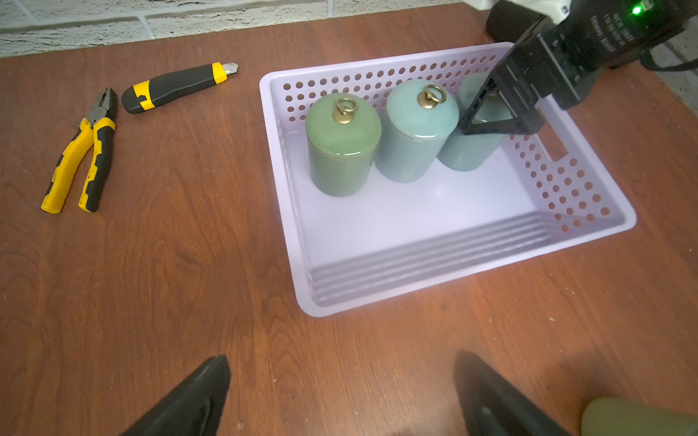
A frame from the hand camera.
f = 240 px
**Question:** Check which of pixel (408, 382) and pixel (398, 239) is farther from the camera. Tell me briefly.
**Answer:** Pixel (398, 239), I'd say.

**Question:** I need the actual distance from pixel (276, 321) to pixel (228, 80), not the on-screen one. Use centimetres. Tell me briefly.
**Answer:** About 34.8 centimetres apart.

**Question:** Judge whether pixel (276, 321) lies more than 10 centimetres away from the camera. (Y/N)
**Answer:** Y

